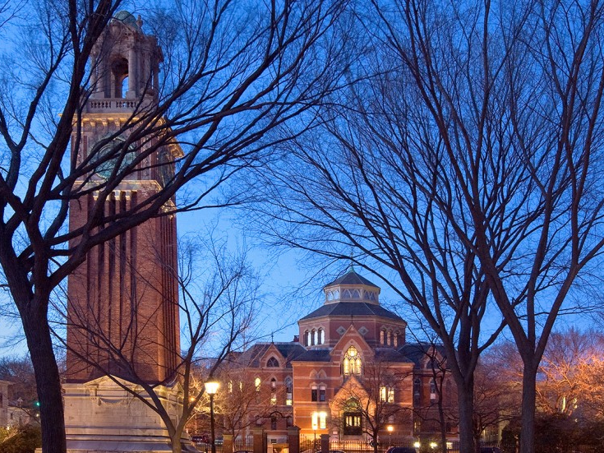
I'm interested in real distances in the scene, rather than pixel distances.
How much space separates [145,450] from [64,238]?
3011 centimetres

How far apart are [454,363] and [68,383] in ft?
95.6

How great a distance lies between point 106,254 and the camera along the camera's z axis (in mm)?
43880

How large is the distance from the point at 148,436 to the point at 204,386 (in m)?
8.15

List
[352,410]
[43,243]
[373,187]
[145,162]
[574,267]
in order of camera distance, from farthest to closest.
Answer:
1. [352,410]
2. [145,162]
3. [373,187]
4. [574,267]
5. [43,243]

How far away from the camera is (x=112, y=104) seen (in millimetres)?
42375

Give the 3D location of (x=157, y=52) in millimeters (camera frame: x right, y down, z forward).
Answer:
(-1901, -2290, 11763)

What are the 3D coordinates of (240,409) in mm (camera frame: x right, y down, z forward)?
(-4052, 11995, 58811)

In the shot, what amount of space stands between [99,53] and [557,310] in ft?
24.3

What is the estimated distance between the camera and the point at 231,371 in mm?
62754

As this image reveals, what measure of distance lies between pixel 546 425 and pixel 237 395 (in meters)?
22.4

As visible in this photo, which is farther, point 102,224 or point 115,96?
point 115,96

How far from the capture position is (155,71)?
11584mm

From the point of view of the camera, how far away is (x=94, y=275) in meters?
44.4

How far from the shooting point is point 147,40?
12.8 metres

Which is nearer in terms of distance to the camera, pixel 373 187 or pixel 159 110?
pixel 159 110

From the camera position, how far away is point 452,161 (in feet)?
40.3

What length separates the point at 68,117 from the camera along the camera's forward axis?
10089 mm

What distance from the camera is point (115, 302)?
44.3 metres

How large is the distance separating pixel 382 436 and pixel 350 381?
5.86 m

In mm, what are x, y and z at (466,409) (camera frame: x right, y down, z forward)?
(3137, 3482, 17041)

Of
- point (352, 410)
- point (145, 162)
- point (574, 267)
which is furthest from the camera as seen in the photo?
point (352, 410)
